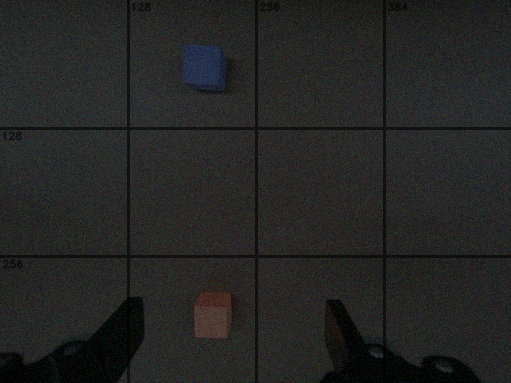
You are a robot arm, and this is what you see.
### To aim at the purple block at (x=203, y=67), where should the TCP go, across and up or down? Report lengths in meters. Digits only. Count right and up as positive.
-0.072, 0.222

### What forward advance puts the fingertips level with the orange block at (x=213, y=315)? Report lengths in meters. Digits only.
0.382

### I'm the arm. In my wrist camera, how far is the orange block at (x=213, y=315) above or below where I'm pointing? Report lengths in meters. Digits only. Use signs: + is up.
-0.212

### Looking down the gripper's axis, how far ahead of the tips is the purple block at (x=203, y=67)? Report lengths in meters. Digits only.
0.361

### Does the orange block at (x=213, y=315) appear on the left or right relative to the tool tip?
left

